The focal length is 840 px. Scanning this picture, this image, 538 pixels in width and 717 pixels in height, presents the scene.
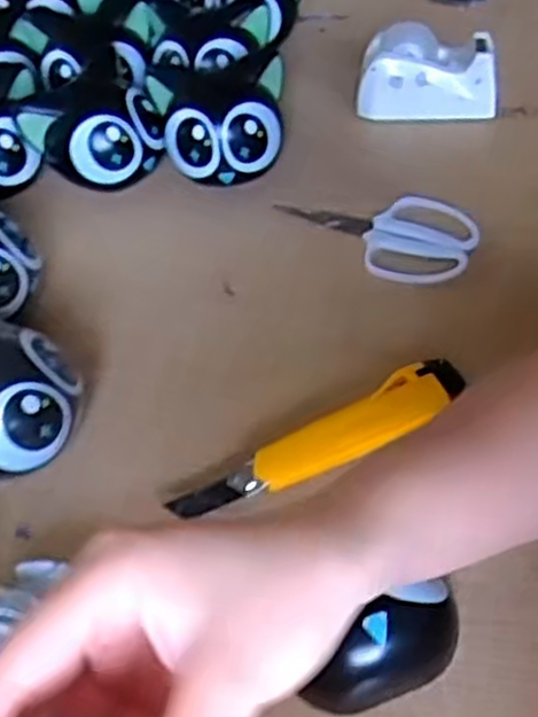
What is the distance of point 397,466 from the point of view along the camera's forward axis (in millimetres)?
498

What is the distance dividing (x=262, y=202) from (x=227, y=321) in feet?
0.390

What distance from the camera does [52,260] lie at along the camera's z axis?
632 mm

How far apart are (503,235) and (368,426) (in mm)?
205

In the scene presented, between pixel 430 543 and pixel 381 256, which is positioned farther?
pixel 381 256

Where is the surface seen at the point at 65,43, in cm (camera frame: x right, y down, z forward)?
(-17.2, -26.9, 71.8)

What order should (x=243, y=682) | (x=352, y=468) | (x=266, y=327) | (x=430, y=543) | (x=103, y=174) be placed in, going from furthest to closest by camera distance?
(x=103, y=174) > (x=266, y=327) > (x=352, y=468) > (x=430, y=543) > (x=243, y=682)

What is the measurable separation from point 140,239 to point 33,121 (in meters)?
0.124

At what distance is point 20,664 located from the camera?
0.239 m

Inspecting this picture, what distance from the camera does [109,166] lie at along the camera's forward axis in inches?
25.71

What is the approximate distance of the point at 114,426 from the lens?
55.0cm

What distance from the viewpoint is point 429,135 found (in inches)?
27.48

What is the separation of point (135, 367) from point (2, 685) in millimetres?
345

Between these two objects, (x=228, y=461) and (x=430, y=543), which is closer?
(x=430, y=543)

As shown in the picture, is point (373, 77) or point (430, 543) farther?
point (373, 77)

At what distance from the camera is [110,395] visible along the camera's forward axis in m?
0.562

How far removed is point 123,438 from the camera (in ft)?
1.782

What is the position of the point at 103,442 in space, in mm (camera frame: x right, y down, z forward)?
(-103, 52, 542)

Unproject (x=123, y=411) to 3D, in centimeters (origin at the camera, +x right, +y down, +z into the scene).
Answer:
(-9.3, 3.3, 55.6)

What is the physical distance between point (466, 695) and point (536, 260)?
313mm

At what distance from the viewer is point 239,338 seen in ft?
1.891

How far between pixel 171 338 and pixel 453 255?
0.207 m

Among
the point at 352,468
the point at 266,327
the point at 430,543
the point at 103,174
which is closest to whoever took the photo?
the point at 430,543
